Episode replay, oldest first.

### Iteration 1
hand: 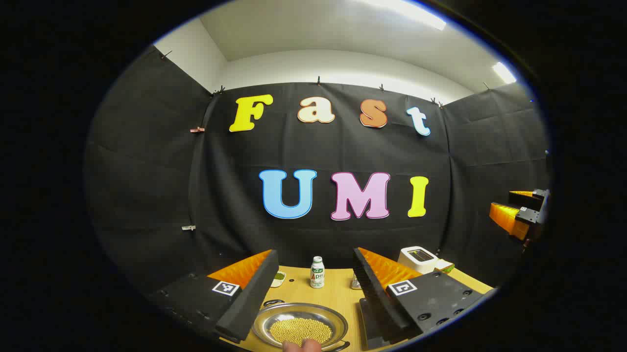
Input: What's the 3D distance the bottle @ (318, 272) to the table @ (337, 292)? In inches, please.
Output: about 6.0 in
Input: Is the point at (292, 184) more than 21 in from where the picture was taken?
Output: yes

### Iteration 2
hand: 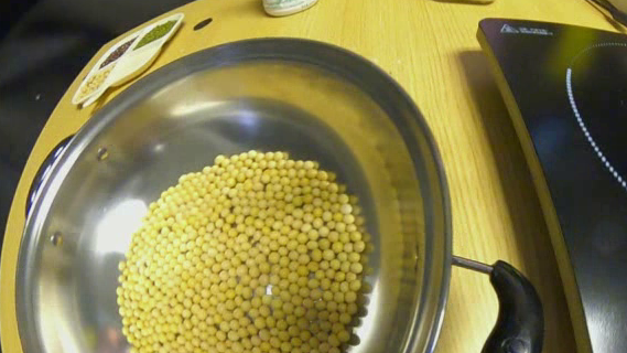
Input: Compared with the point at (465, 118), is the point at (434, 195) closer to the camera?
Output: yes
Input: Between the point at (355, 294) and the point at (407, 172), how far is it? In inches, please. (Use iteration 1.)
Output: about 32.9 in
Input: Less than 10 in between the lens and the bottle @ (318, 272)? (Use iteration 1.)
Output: no

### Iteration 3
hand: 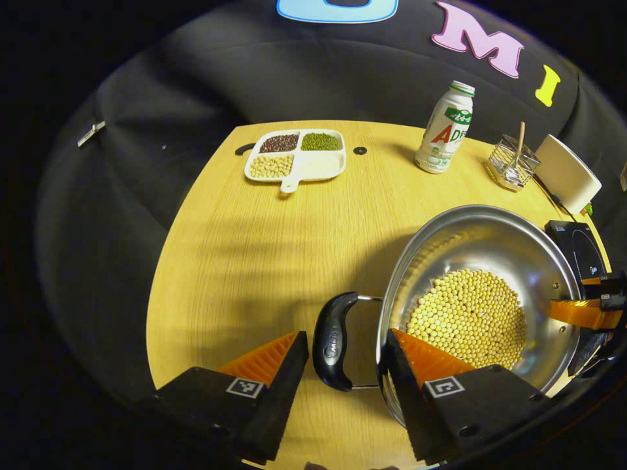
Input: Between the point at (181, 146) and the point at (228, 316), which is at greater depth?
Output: the point at (181, 146)
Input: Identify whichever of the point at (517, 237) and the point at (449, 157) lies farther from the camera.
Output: the point at (449, 157)

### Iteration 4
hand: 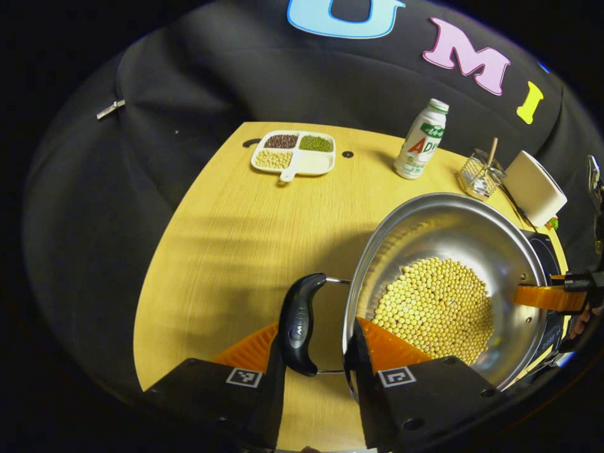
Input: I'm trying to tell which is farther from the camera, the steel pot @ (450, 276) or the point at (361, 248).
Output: the point at (361, 248)
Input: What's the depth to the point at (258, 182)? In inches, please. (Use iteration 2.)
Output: about 9.5 in
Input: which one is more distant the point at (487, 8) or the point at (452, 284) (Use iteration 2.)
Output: the point at (487, 8)

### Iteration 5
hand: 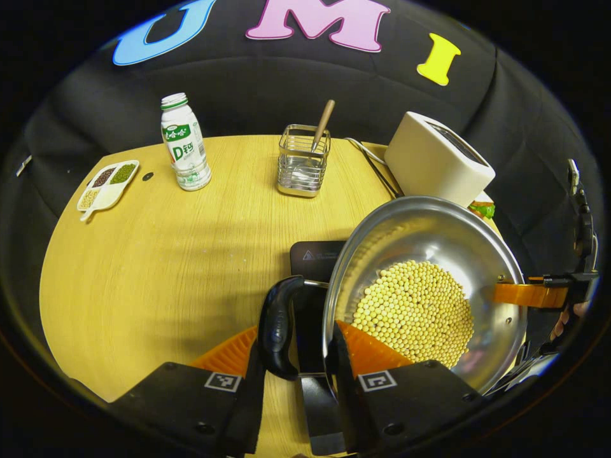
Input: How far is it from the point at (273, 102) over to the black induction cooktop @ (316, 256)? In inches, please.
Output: about 19.3 in
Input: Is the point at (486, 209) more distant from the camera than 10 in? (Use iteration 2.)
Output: no

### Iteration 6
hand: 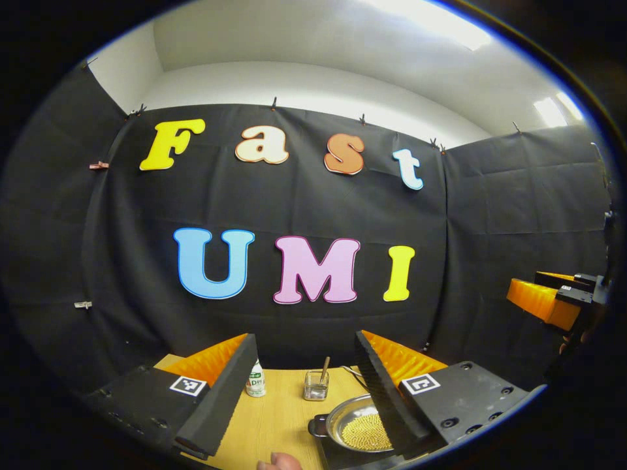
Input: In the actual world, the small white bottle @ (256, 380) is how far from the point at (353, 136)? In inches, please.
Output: about 48.2 in
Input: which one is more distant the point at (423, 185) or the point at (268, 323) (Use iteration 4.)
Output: the point at (423, 185)
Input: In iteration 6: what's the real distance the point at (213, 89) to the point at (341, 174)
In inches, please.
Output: about 38.4 in
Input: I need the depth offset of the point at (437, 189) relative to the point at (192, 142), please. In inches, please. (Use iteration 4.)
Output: about -7.6 in
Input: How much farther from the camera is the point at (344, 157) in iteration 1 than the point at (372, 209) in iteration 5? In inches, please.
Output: 21.4 in
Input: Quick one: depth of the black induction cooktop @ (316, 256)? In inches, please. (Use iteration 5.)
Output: about 8.5 in
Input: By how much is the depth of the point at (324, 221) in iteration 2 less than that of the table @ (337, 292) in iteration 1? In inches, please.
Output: 11.5 in
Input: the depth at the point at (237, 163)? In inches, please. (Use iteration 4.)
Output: about 14.7 in
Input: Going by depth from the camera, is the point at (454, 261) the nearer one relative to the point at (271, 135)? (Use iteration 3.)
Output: yes
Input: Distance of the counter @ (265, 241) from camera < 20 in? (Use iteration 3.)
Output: yes
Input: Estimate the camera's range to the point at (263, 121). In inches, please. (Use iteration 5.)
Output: about 19.6 in
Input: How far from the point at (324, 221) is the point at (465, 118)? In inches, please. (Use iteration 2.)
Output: about 5.2 in
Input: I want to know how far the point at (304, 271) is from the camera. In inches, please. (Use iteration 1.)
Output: about 28.9 in
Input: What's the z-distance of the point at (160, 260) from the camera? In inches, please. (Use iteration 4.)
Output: about 9.4 in
